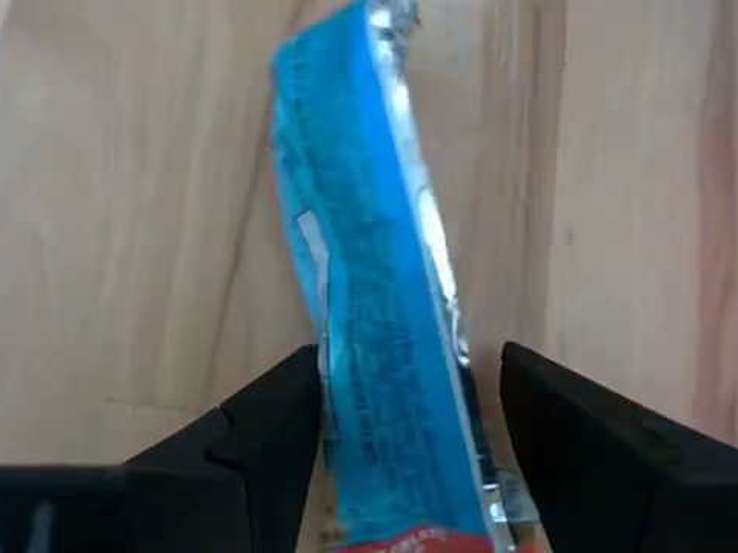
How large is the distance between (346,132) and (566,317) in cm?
6.2

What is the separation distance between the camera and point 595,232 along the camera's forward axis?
0.374 feet

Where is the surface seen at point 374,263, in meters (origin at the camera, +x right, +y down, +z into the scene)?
(0.001, -0.002, 0.087)

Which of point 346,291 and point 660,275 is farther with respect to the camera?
point 660,275

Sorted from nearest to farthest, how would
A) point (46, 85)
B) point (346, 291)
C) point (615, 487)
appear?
point (615, 487) → point (346, 291) → point (46, 85)

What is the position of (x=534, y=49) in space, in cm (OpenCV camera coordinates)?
(4.1, -5.6, 12.2)

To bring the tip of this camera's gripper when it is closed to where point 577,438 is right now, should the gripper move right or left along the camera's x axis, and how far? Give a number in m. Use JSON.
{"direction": "right", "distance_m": 0.022}

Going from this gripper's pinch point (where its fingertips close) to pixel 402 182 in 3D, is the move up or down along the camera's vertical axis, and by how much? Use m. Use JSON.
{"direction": "up", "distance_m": 0.035}

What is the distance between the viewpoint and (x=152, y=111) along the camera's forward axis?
4.38 inches

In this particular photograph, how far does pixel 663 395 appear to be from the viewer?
10.8 cm

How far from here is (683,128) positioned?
4.77 inches

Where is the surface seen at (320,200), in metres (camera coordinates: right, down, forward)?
(-0.009, -0.014, 0.091)

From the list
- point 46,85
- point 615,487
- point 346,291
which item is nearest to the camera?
point 615,487

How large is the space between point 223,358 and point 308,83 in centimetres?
5.7

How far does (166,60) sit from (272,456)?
0.09 metres

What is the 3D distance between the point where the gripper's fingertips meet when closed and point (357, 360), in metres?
0.03

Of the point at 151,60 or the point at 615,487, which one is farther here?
the point at 151,60

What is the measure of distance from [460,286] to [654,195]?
52 millimetres

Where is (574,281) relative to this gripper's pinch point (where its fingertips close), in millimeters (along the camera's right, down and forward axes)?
(37, -18, 2)

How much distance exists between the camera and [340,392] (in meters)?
0.09

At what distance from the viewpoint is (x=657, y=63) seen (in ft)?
0.41

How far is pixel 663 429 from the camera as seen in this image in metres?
0.07

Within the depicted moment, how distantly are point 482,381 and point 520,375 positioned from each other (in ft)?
0.04

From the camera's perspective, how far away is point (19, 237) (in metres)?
0.10

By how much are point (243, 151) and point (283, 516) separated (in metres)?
0.08

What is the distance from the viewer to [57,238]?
0.341 feet
